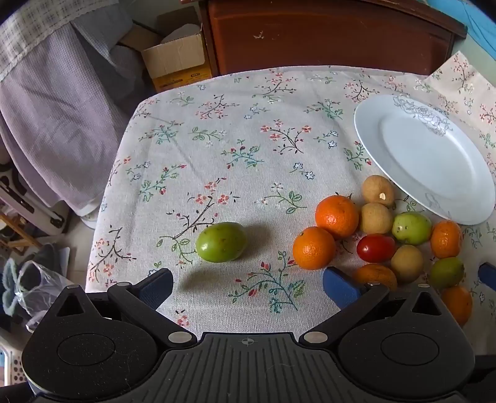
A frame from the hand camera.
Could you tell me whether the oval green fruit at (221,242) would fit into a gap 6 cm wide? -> yes
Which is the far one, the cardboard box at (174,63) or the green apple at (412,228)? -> the cardboard box
